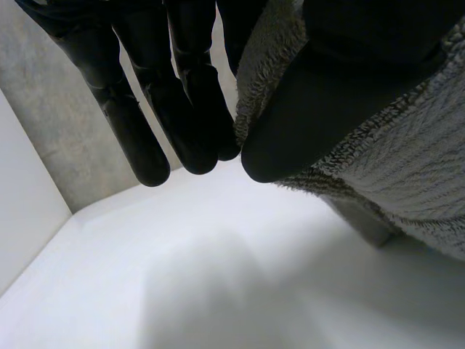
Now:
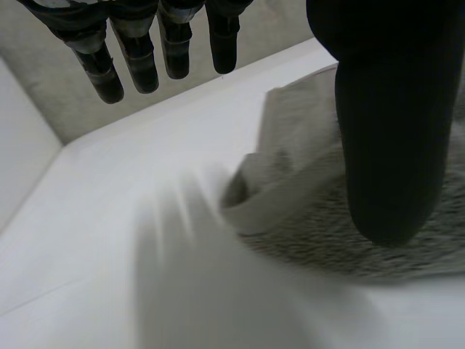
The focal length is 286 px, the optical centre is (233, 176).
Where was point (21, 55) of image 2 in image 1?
[43, 126]
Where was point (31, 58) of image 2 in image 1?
[52, 128]
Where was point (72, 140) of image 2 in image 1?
[81, 208]
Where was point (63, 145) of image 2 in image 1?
[71, 213]
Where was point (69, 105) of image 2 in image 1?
[83, 172]
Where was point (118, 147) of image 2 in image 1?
[122, 221]
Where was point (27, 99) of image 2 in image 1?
[42, 167]
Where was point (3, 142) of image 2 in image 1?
[5, 215]
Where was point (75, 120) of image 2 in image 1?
[88, 187]
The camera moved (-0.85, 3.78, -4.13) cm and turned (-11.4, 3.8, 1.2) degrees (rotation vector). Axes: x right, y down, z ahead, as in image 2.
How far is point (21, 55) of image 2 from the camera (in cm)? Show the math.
Same point in image 1: (43, 126)
Lens distortion: small
With the camera's turn undone = (43, 126) rotated by (11.4, -3.8, -1.2) degrees = (0, 65)
Parallax in x = 0 - 21 = -21 px
Pixels from centre = 0 - 233 = -233 px
Depth = (focal length × move right - pixels from centre × move ahead) / parallax = (286 × (-0.85) - (-233) × (-4.13)) / (-21) = (-243.1 - 962.29) / (-21) = -1205.39 / (-21) = 57.4 cm
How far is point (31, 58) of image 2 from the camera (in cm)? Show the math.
Same point in image 1: (52, 128)
Lens distortion: small
With the camera's turn undone = (52, 128) rotated by (11.4, -3.8, -1.2) degrees = (11, 67)
Parallax in x = 11 - 31 = -20 px
Pixels from centre = 11 - 233 = -222 px
Depth = (focal length × move right - pixels from centre × move ahead) / parallax = (286 × (-0.85) - (-222) × (-4.13)) / (-20) = (-243.1 - 916.86) / (-20) = -1159.96 / (-20) = 58.0 cm
